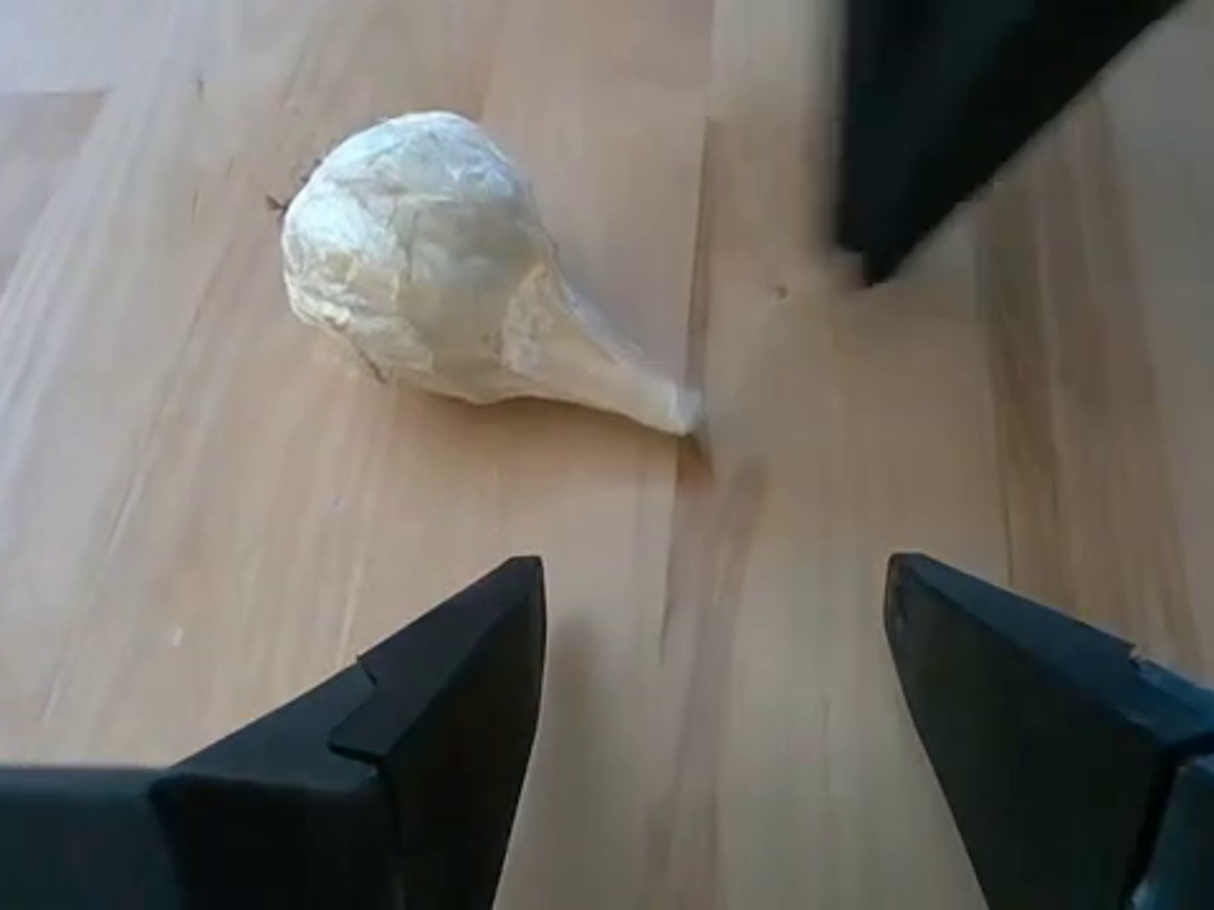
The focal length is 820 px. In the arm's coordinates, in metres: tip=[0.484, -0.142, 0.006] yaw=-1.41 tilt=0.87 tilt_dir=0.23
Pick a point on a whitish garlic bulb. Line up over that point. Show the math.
Whitish garlic bulb: pixel (418, 251)
Spot straight below the gripper: (712, 620)
Offset right in the picture ≈ -0.038 m
Offset up in the picture ≈ 0.044 m
Picture right, in the arm's axes = (cos(yaw), sin(yaw)) = (cos(-1.41), sin(-1.41)) = (0.160, -0.987)
Picture up, in the arm's axes = (-sin(yaw), cos(yaw)) = (0.987, 0.160)
Move = offset right × picture right + offset up × picture up = -0.038 × (0.160, -0.987) + 0.044 × (0.987, 0.160) = (0.037, 0.045) m
New position = tip + move = (0.484, -0.142) + (0.037, 0.045) = (0.521, -0.097) m
Distance to move = √(0.037² + 0.045²) = 0.058 m
Lined up before the move (within 0.02 m)? 0.058 ≥ 0.02, so no
